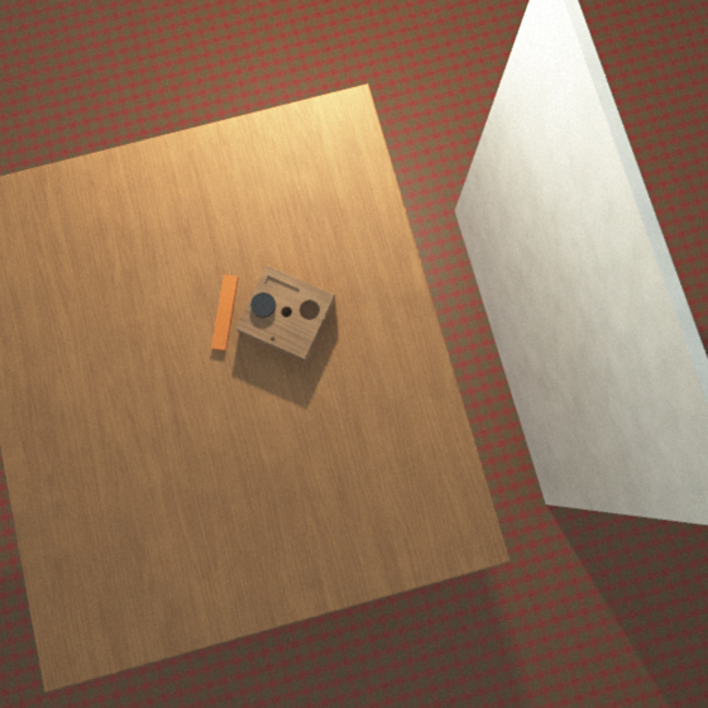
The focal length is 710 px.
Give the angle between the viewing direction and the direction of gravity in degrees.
10
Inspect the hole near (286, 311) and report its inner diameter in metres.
0.02
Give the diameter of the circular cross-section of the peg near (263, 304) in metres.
0.04
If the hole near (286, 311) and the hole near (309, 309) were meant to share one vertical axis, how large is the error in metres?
0.04
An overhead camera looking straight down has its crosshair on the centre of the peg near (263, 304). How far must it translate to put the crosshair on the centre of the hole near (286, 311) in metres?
0.04
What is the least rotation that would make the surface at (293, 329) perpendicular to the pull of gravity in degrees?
0
